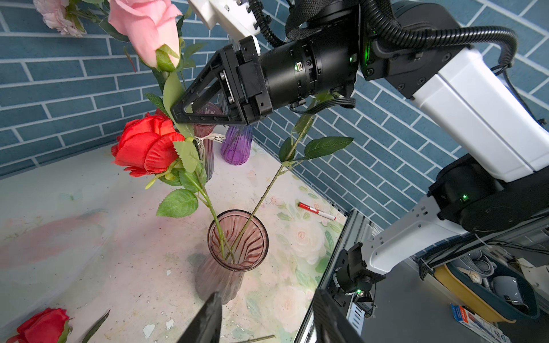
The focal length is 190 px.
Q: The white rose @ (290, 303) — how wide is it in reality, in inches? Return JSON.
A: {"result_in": 3.3}
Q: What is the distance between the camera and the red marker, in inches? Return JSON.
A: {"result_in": 27.3}
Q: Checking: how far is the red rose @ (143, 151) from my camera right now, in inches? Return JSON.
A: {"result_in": 7.9}
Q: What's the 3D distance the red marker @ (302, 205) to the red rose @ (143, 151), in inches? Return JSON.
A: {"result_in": 22.2}
